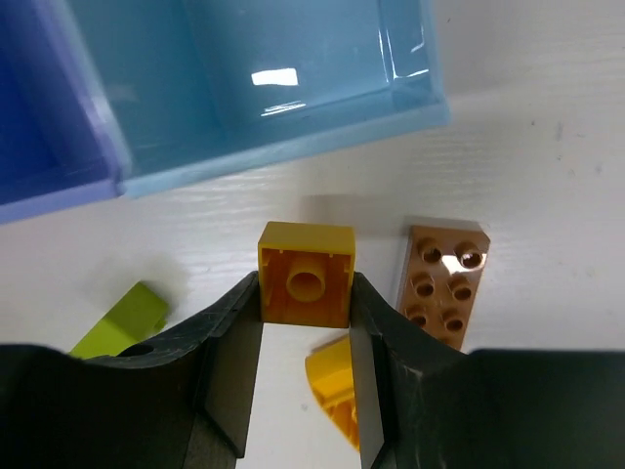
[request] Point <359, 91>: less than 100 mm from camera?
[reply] No
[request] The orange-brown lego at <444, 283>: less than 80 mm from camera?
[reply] No
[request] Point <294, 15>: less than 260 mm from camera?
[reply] Yes
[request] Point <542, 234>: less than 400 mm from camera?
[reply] Yes
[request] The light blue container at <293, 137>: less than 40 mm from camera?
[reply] No
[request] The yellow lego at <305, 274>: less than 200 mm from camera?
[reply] Yes
